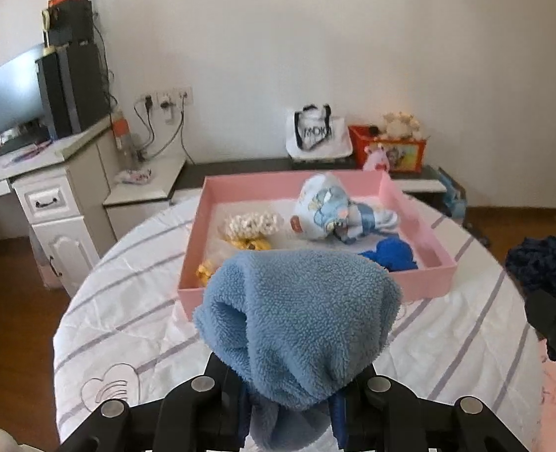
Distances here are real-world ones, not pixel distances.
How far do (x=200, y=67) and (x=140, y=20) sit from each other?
42.3cm

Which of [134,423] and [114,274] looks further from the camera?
[114,274]

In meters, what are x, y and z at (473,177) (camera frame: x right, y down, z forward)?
(1.289, -0.346, 1.801)

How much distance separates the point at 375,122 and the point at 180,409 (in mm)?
1751

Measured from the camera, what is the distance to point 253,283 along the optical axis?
0.08 metres

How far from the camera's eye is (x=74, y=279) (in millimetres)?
1404

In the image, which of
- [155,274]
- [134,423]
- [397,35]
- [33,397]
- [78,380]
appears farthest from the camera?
[397,35]

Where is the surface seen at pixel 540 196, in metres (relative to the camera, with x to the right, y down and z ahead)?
(2.089, -0.292, 1.875)

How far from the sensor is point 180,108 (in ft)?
4.99

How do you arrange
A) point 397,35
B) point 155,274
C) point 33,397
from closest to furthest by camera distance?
point 155,274
point 33,397
point 397,35

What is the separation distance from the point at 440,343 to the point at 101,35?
1.83m

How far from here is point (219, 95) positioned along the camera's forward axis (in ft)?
4.92

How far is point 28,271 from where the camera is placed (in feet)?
5.53

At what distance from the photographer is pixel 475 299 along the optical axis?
289mm

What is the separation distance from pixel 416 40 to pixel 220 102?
1.08 metres

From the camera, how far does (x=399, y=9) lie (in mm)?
1238

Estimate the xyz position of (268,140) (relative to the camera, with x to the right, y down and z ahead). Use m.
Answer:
(-0.052, -0.460, 1.653)

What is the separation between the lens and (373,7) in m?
1.24

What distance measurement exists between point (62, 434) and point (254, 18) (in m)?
1.62

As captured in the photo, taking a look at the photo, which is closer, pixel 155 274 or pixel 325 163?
pixel 155 274

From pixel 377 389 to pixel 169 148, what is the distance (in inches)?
69.10

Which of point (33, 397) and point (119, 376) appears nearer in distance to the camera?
point (119, 376)

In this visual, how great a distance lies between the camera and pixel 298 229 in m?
0.44
